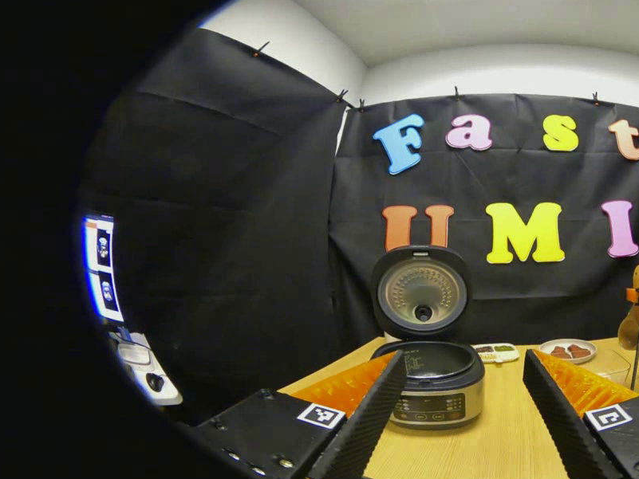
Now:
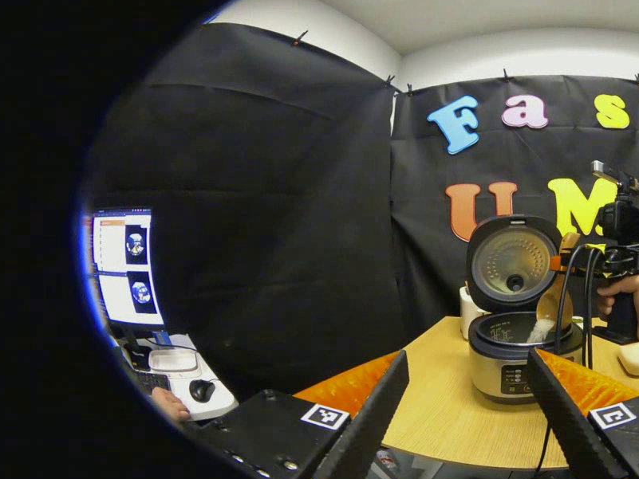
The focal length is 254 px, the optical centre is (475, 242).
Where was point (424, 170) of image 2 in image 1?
[364, 190]
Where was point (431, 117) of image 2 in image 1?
[376, 135]
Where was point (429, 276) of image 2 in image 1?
[364, 297]
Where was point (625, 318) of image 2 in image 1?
moved
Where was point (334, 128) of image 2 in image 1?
[281, 144]
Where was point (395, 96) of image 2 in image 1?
[346, 112]
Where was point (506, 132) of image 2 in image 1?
[448, 153]
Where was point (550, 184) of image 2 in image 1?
[488, 208]
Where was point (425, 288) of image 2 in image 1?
[360, 308]
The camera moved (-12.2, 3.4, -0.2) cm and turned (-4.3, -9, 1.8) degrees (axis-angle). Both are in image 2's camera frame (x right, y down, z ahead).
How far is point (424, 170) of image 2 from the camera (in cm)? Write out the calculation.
In image 1: (364, 190)
Lens distortion: too large to triangulate
Estimated depth ≈ 118.3 cm
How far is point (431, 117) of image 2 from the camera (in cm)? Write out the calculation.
In image 1: (376, 135)
Lens distortion: too large to triangulate
Estimated depth ≈ 119.8 cm
